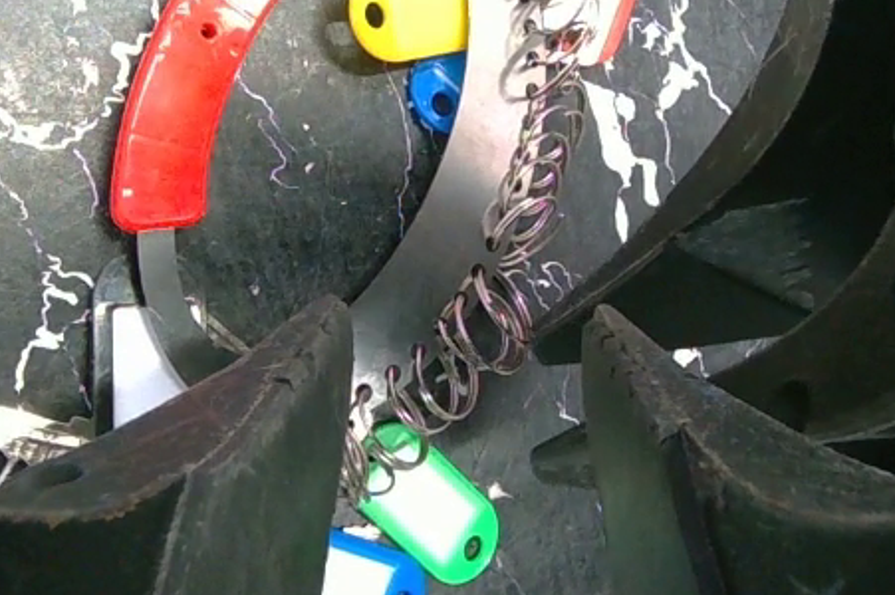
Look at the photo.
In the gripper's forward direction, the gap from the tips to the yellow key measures 8 cm.
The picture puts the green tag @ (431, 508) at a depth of 20 cm.
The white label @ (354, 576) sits 8 cm from the gripper's fingertips.
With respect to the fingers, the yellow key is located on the left.
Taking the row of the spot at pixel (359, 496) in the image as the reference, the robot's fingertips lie above it.
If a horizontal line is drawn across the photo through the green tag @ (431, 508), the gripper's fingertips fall above it.
